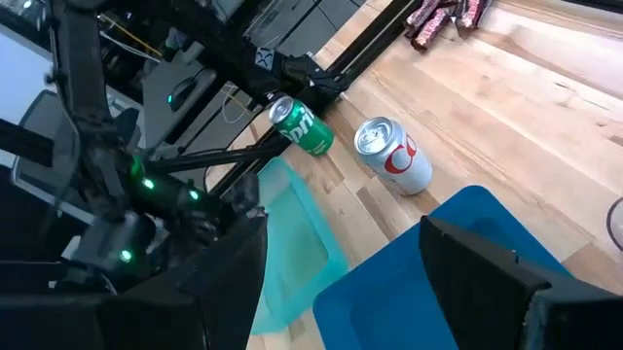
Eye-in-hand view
the surface at column 350, row 221 depth: 50.9 cm.
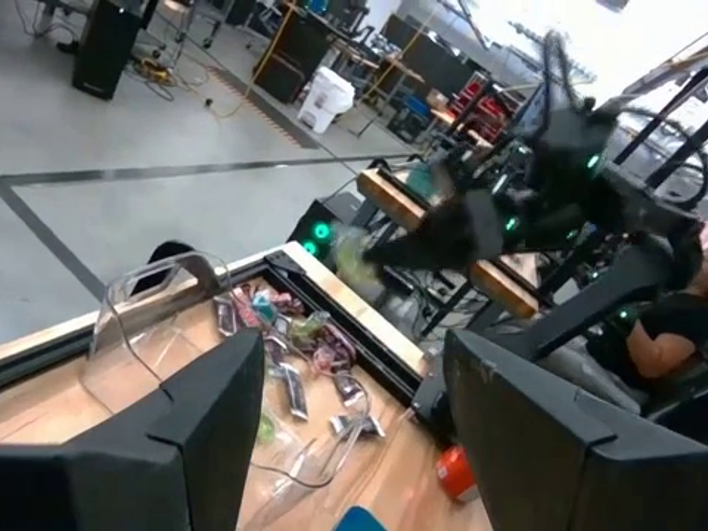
the surface at column 8, row 337 depth: 135.0 cm.
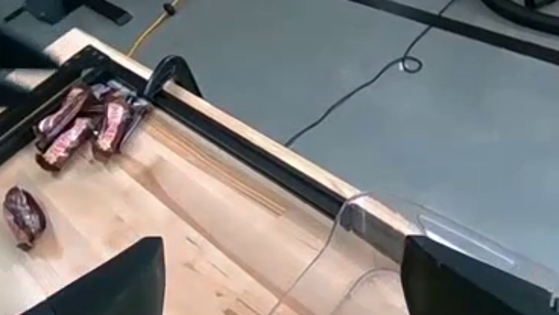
the surface at column 183, row 282 depth: 48.7 cm.
